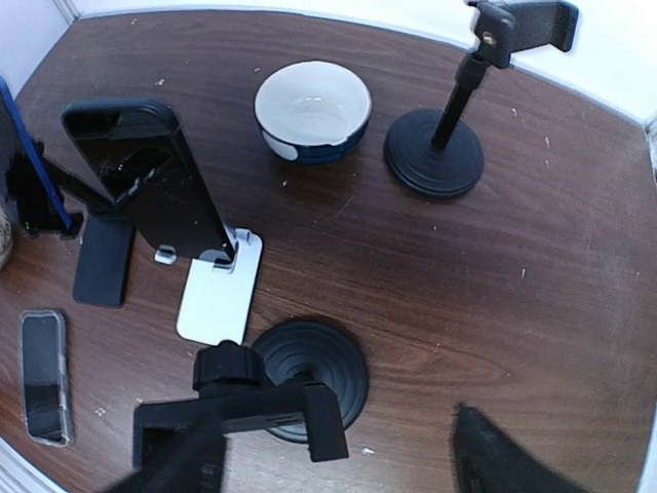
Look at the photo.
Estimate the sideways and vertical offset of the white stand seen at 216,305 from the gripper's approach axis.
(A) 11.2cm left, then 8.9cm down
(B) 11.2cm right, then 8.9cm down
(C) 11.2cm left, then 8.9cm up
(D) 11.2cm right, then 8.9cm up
A
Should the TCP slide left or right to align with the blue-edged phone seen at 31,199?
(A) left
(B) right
A
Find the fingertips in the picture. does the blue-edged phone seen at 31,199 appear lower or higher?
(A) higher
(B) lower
A
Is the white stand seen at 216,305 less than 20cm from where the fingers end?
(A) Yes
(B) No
B
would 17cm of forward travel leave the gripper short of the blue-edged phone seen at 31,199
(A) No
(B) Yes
A
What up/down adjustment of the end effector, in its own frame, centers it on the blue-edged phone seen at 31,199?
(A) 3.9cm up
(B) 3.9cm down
A
